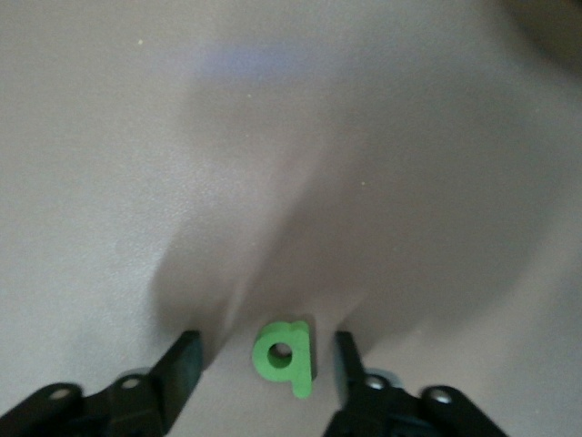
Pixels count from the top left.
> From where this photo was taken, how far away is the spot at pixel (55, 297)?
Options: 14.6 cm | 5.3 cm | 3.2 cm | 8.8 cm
14.6 cm
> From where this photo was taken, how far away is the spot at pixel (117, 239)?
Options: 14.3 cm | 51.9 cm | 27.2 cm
14.3 cm
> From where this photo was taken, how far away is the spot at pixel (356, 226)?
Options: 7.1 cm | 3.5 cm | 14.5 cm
14.5 cm
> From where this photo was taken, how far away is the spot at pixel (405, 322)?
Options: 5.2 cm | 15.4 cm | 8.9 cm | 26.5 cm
15.4 cm
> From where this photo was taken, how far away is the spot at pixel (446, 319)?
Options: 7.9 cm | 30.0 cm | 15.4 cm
15.4 cm
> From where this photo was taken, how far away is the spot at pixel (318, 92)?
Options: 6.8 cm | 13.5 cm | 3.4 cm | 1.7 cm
13.5 cm
